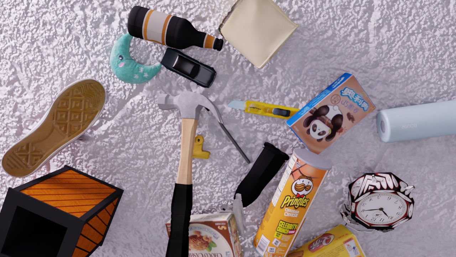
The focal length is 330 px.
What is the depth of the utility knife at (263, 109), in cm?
66.4
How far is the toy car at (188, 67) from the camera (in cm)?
65.3
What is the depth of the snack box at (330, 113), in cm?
63.6
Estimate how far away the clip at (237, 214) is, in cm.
68.5
